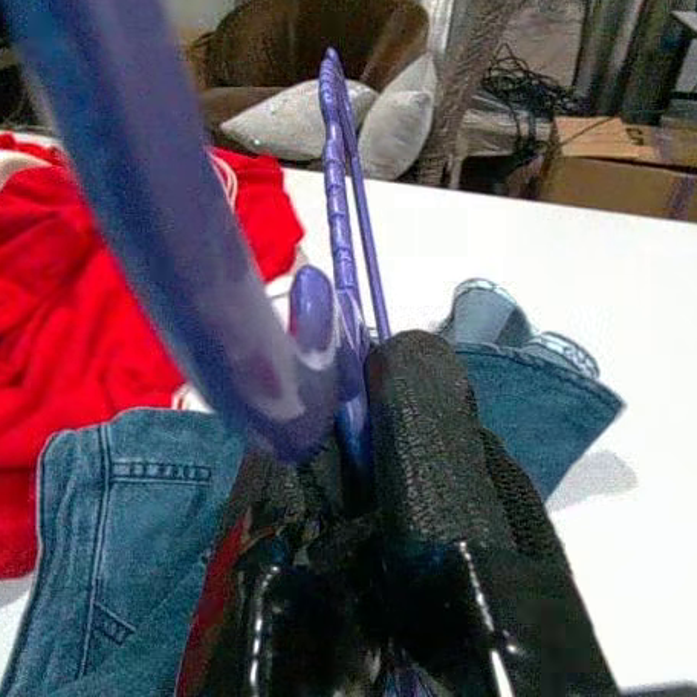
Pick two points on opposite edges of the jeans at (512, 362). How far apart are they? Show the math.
Physical span ≈ 11.9 cm
Edge pixels: (456, 294), (585, 449)
Apparent span = sqrt((585 - 456)^2 + (449 - 294)^2) = 202 px
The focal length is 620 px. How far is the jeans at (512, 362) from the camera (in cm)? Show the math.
Distance from the camera = focal length * physical span / apparent span = 620 * 11.9 / 202 = 36.5 cm
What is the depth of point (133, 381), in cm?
38.6
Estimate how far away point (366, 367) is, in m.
0.085
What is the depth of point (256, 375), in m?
0.060
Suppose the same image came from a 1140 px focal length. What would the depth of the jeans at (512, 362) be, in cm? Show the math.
Distance from the camera = focal length * physical span / apparent span = 1140 * 11.9 / 202 = 67.2 cm
